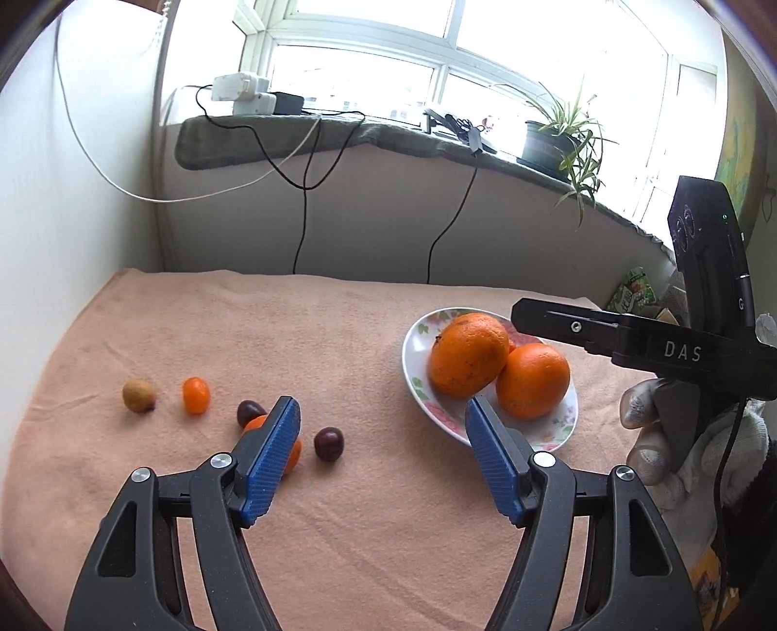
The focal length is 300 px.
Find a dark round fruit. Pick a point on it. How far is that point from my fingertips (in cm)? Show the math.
Where the fingertips would meet: pixel (382, 400), depth: about 13.1 cm
Dark round fruit: pixel (328, 443), depth: about 18.5 cm
Forward = object depth - fingertip depth = 18.5 - 13.1 = 5.4 cm
Right of the fingertips: about -3.6 cm
Down from the fingertips: about 4.5 cm
Straight-line distance = sqrt(forward^2 + right^2 + down^2) = sqrt(5.4^2 + (-3.6)^2 + 4.5^2) = 7.9 cm
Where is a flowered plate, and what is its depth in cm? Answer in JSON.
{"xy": [548, 432], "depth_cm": 21.5}
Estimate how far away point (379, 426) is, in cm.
22.3
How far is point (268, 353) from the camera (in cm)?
25.7
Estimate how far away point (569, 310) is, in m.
0.123
